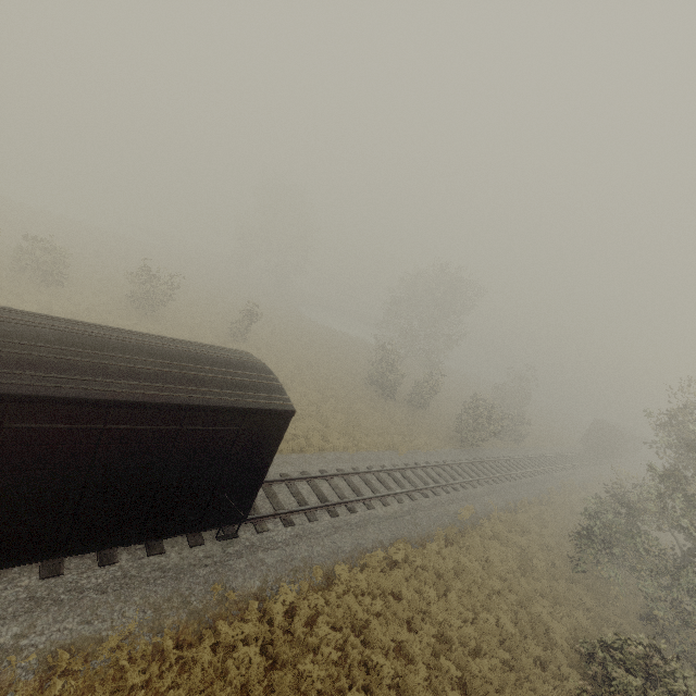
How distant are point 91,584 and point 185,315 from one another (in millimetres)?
23260

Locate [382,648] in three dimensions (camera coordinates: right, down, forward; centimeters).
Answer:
(97, 853, 987)

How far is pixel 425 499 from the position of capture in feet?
56.4

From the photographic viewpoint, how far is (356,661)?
907 cm

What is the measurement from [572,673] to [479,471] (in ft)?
41.5

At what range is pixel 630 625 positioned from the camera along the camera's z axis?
15.0m

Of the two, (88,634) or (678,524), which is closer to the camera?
(88,634)

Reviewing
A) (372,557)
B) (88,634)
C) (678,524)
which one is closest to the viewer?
(88,634)

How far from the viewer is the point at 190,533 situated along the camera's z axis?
9.37m

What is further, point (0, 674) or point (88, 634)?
point (88, 634)

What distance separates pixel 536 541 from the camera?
60.7ft

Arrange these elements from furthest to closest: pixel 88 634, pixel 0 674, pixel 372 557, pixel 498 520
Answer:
1. pixel 498 520
2. pixel 372 557
3. pixel 88 634
4. pixel 0 674

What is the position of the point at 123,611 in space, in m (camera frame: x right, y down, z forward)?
(-4.92, 5.78, 7.62)

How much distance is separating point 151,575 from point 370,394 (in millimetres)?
22565

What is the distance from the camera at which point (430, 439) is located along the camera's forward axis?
26.2 m

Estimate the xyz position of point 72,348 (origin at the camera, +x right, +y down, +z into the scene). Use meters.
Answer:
(-5.20, 0.01, 6.56)

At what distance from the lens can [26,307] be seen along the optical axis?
1811 centimetres

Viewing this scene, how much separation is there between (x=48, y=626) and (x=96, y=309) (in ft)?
66.0

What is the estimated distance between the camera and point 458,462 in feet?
74.9

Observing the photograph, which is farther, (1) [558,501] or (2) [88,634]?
(1) [558,501]
